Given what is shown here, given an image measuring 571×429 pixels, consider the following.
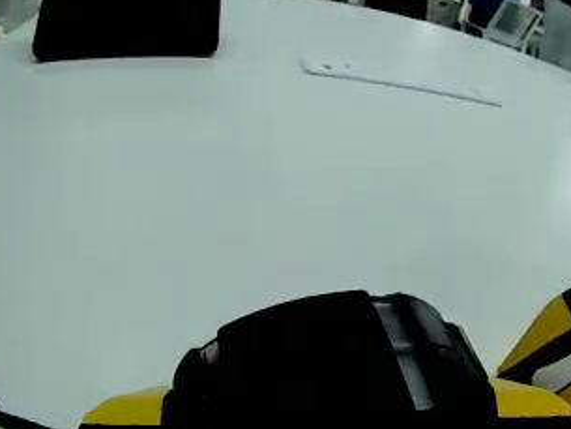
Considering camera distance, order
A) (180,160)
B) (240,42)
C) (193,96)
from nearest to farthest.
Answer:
(180,160), (193,96), (240,42)

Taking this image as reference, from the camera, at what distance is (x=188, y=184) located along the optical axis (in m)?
0.243

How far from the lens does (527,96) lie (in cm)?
56.0

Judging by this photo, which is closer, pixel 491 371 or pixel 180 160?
pixel 491 371

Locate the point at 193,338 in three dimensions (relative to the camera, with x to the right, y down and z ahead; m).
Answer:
(-0.041, 0.054, 0.165)

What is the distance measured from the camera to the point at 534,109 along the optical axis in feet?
1.665

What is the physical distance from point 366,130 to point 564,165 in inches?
9.84

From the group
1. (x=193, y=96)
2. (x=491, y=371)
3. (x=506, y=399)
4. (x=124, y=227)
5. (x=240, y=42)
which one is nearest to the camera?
(x=506, y=399)

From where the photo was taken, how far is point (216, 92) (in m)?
0.349

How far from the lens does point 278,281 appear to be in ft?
0.644

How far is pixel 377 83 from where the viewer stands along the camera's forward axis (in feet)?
1.440

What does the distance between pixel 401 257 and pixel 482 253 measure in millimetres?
60

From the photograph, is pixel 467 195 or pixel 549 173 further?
pixel 549 173

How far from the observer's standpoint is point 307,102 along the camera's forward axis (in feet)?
1.194

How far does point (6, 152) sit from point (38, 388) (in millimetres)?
185

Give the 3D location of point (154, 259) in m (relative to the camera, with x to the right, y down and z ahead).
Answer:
(-0.067, 0.023, 0.194)

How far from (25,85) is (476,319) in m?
0.419

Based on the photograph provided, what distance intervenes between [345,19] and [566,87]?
563 mm

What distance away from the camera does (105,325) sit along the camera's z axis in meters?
0.161

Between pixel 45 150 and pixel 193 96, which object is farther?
pixel 193 96

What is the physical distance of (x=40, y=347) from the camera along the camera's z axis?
0.471 feet

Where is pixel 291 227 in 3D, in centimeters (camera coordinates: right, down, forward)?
(0.3, 0.8, 22.8)

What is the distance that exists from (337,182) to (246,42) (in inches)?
12.00
